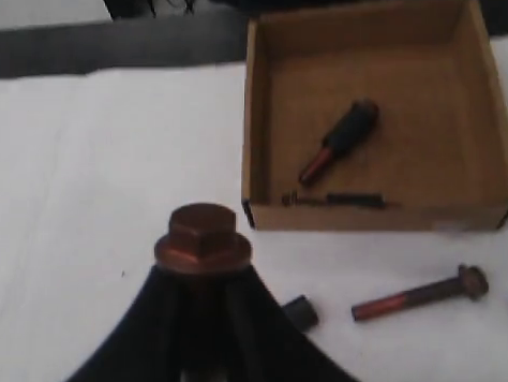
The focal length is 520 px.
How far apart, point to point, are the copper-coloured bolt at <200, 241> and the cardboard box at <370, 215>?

21.5 cm

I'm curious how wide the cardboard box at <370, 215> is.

14.5 cm

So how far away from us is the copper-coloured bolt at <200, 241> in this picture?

10.0 cm

